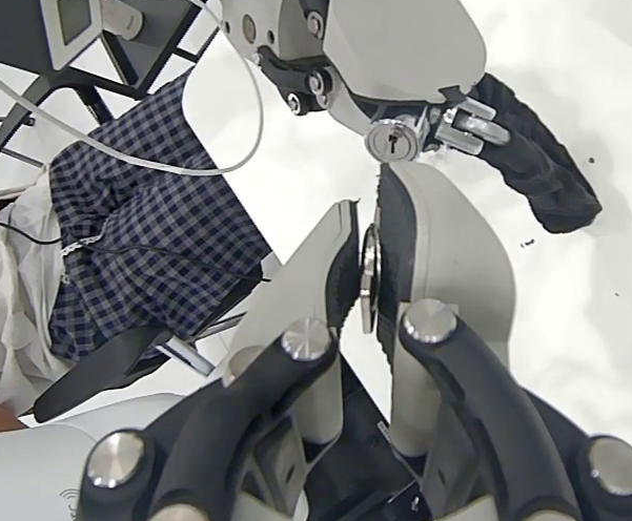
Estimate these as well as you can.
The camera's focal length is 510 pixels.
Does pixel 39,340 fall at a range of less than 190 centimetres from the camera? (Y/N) Y.
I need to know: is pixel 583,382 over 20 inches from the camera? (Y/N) N.
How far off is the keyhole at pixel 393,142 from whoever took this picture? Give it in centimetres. It's about 15.9 centimetres away.
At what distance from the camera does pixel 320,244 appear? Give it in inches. Looks like 4.4 inches.
